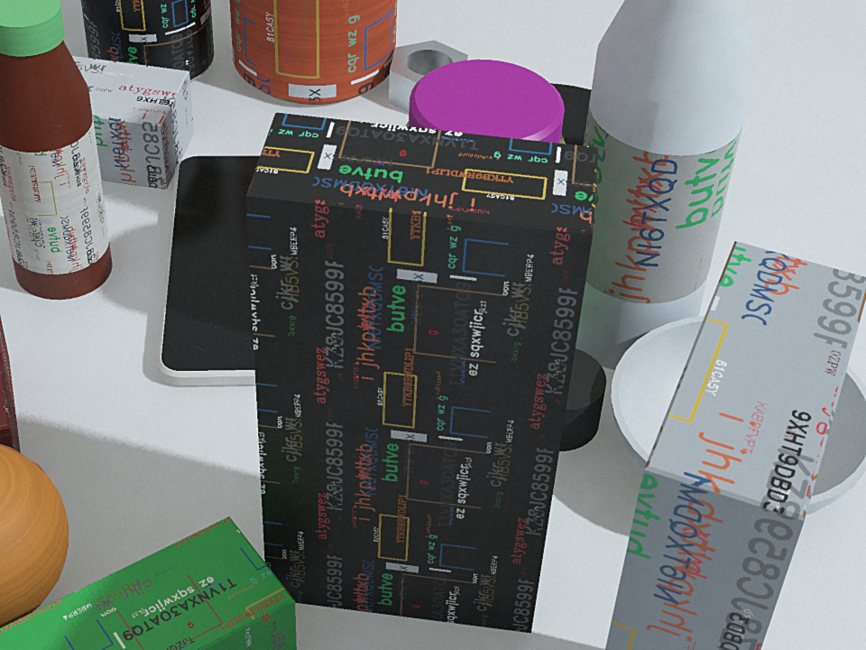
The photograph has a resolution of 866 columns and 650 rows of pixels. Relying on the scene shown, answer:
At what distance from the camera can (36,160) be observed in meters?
0.60

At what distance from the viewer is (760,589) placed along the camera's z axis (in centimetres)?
34.3

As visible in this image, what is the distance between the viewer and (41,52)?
0.57m

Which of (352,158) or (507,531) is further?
(507,531)

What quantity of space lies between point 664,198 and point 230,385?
0.20 m

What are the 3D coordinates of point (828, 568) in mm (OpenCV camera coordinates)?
(150, 92, 558)

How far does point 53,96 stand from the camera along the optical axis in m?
0.58

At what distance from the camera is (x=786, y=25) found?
2.779 ft

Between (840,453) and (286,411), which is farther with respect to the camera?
(840,453)

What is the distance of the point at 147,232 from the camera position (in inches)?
26.98

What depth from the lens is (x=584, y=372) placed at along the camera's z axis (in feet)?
1.95

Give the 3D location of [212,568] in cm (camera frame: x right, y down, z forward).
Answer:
(-7.5, 8.3, 50.0)

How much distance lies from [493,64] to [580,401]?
0.14 meters

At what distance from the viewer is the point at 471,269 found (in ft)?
1.37

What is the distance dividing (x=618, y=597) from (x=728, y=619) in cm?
2.8

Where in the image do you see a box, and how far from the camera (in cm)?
[413, 361], 44.5 cm

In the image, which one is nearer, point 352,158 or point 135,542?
point 352,158

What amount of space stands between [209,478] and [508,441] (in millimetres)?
161
